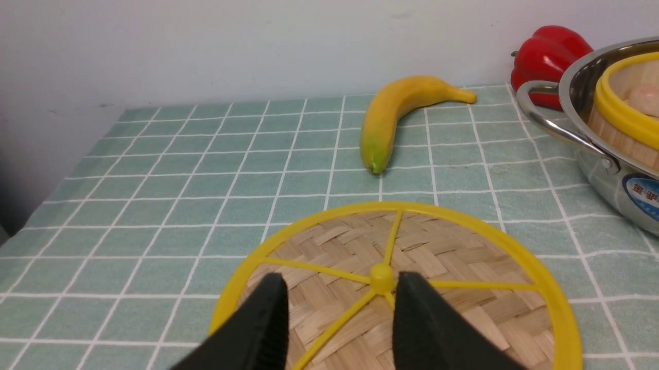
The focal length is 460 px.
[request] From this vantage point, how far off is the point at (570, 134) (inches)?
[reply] 13.1 in or so.
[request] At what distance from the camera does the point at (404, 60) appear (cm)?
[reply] The point at (404, 60) sits about 55.5 cm away.
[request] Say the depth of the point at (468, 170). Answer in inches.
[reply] I'd estimate 16.7 in.
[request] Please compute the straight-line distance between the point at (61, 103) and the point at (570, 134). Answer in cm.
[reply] About 60.8 cm.
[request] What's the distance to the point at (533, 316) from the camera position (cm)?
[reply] Depth: 26.6 cm.
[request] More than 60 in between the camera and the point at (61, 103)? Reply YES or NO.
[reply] NO
